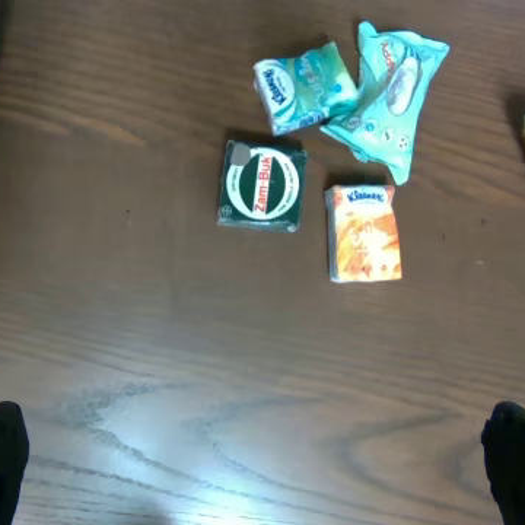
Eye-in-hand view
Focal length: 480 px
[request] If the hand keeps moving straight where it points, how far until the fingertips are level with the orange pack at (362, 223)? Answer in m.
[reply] 0.263 meters
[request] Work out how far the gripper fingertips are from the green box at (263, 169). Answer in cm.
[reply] 28.7 centimeters
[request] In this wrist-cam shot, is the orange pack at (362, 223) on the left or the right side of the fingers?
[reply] right
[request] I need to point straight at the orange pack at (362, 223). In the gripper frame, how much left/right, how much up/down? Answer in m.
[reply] 0.083 meters right, 0.058 meters down
